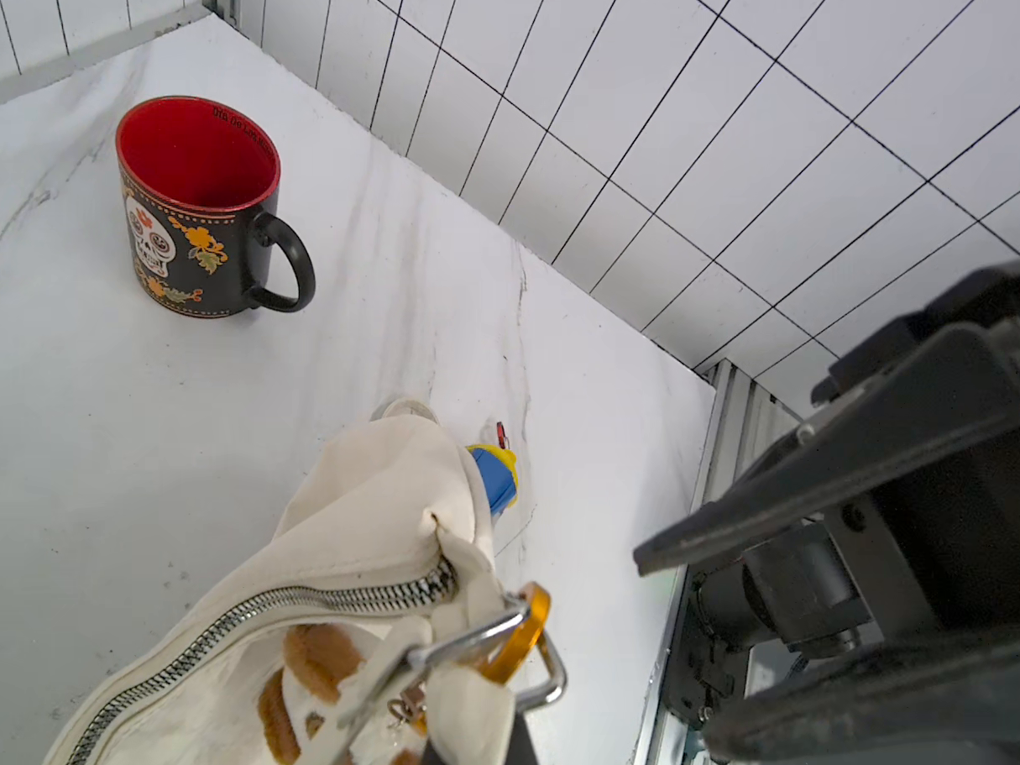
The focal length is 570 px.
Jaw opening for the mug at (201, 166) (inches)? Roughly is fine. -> Approx. 4in.
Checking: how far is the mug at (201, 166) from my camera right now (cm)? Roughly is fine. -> Approx. 42cm.
